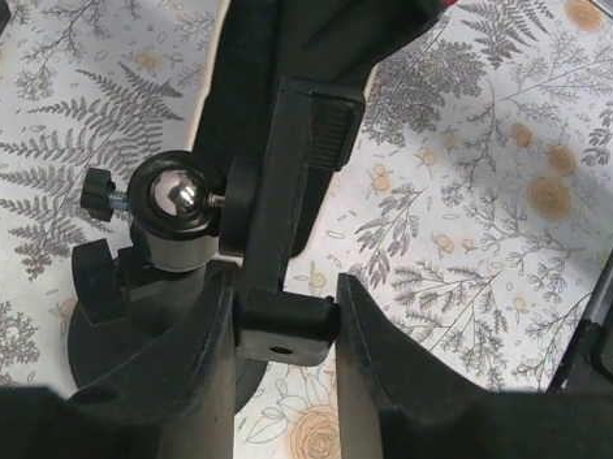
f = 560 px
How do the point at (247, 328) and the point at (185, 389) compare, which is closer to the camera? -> point at (185, 389)
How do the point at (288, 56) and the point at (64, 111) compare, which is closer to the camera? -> point at (288, 56)
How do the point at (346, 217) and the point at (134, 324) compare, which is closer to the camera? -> point at (134, 324)
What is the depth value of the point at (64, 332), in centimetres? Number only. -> 31.3
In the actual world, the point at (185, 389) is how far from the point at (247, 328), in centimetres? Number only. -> 5.0
